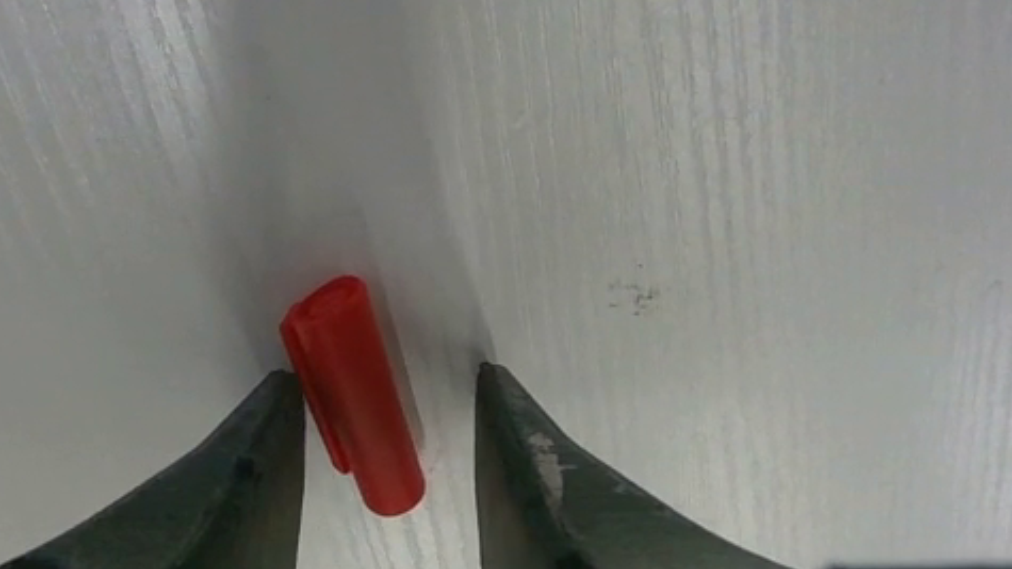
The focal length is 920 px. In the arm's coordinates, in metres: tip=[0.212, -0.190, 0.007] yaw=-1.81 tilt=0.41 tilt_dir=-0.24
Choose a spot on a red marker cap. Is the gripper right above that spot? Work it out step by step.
Red marker cap: pixel (329, 322)
Where the gripper would land: (386, 389)
Gap right in the picture ≈ -0.008 m
Gap up in the picture ≈ 0.017 m
Picture right, in the arm's axes = (cos(yaw), sin(yaw)) = (cos(-1.81), sin(-1.81)) = (-0.237, -0.972)
Picture up, in the arm's axes = (-sin(yaw), cos(yaw)) = (0.972, -0.237)
Move = gap right × picture right + gap up × picture up = -0.008 × (-0.237, -0.972) + 0.017 × (0.972, -0.237) = (0.018, 0.004) m
Target = tip + move = (0.212, -0.190) + (0.018, 0.004) = (0.230, -0.186) m
Distance to move = √(0.018² + 0.004²) = 0.018 m
Lined up (within 0.02 m)? 0.018 < 0.02, so yes
